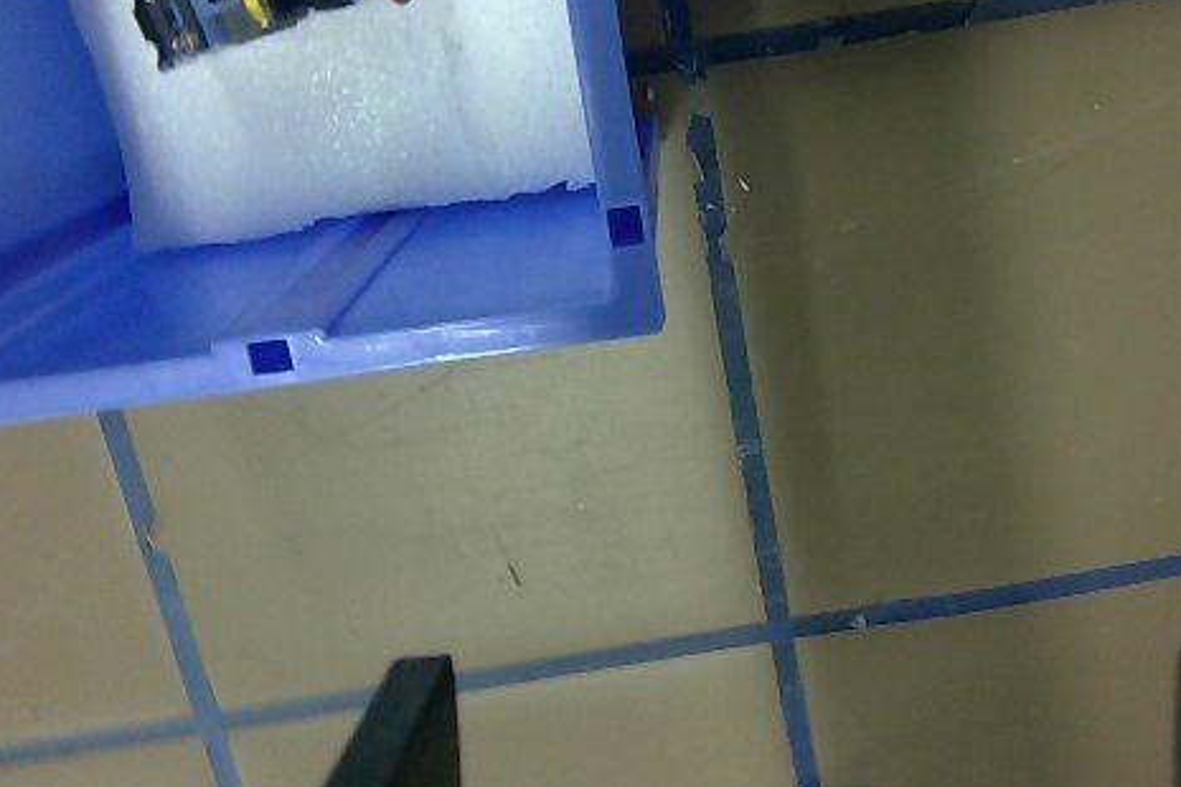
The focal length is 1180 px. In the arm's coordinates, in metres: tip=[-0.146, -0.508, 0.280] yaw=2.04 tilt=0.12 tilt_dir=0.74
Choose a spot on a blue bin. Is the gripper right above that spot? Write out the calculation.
Blue bin: pixel (34, 316)
Going straight down, the gripper lands at: (727, 236)
Error right in the image ≈ -0.207 m
Error up in the image ≈ 0.003 m
Image right, in the arm's axes = (cos(yaw), sin(yaw)) = (cos(2.04), sin(2.04)) = (-0.452, 0.892)
Image up, in the arm's axes = (-sin(yaw), cos(yaw)) = (-0.892, -0.452)
Move = error right * image right + error up * image up = -0.207 * (-0.452, 0.892) + 0.003 * (-0.892, -0.452) = (0.091, -0.186) m
New position = tip + move = (-0.146, -0.508) + (0.091, -0.186) = (-0.055, -0.694) m
Distance to move = sqrt(0.091^2 + (-0.186)^2) = 0.207 m
Lined up (within 0.02 m)? 0.207 >= 0.02, so no
